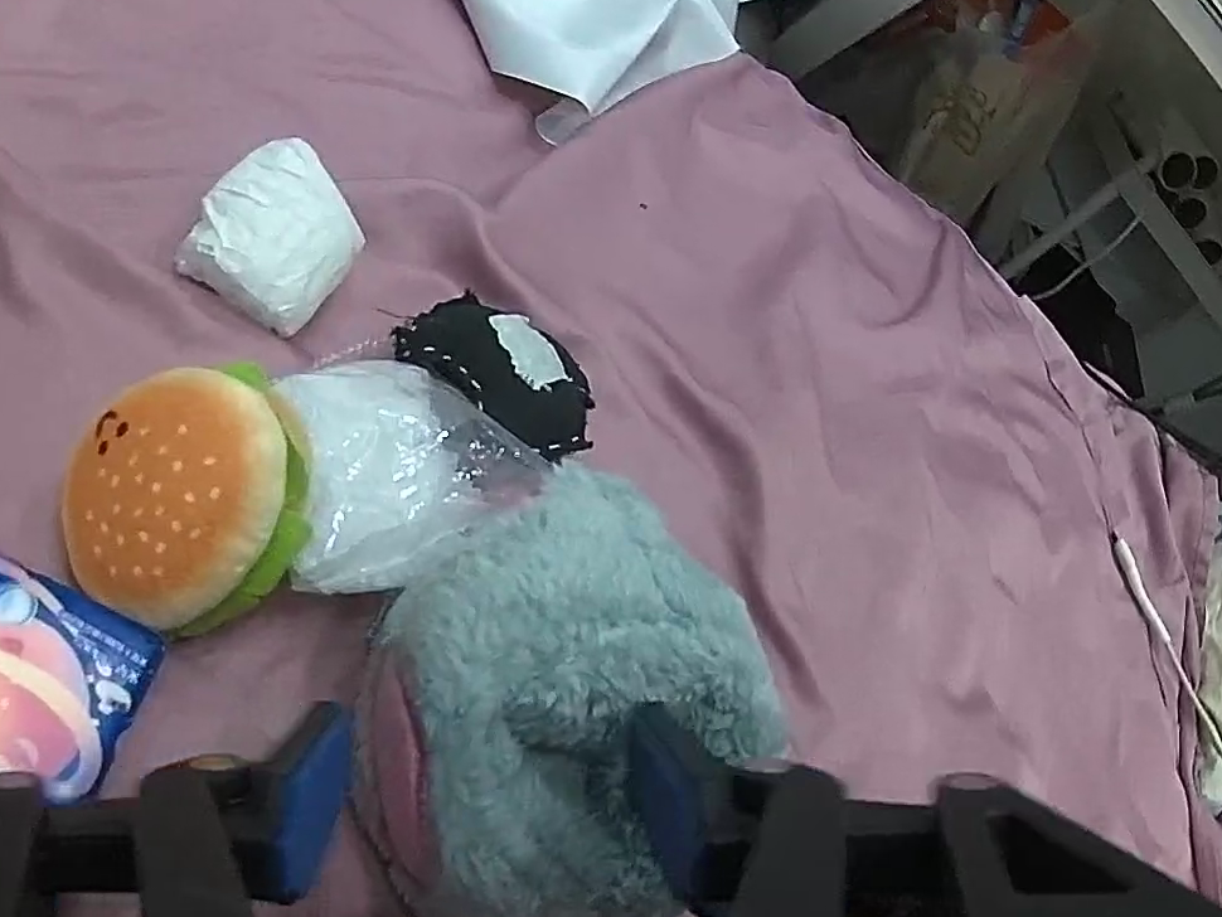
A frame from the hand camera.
- Which way must the burger plush move to reach the black pouch, left or right? Format: JSON
- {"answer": "right"}
- Judging by the photo, is the white packet more to the left or more to the right than the black pouch? Format: JSON
- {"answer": "left"}
- Horizontal direction for moving the white packet to the fluffy grey slipper? (left/right)
Format: JSON
- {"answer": "right"}
- Depth relative to the camera, the white packet vs the fluffy grey slipper: closer or farther? Format: JSON
- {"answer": "farther"}
